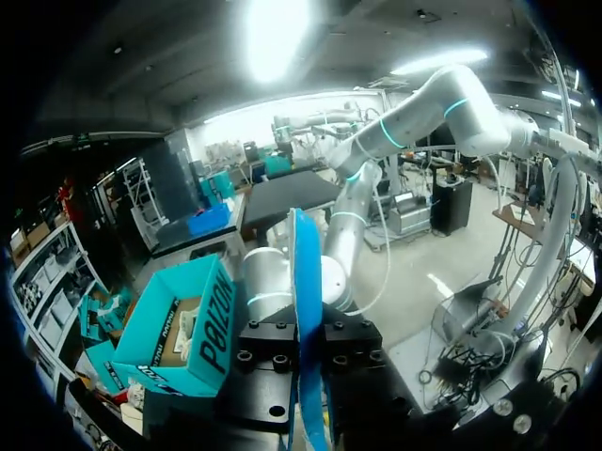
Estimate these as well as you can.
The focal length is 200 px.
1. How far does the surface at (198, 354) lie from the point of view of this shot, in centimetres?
Looks like 30.2 cm.
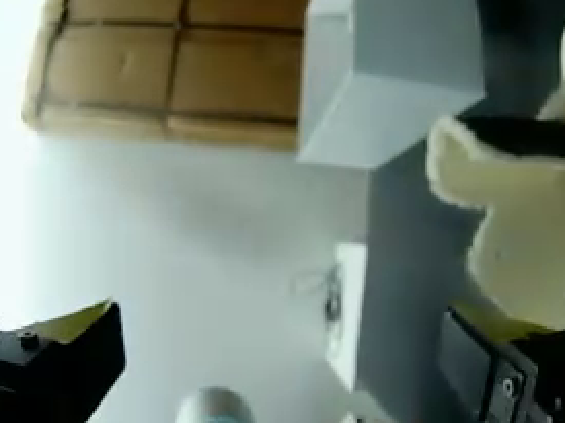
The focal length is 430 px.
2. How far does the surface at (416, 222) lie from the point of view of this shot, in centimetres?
Looks like 55.4 cm.
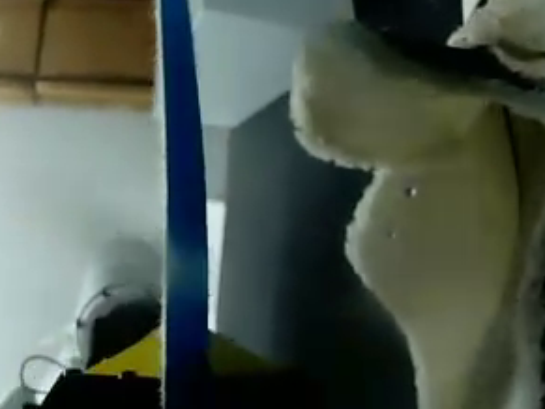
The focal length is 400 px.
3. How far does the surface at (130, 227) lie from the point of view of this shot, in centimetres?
Looks like 140.2 cm.
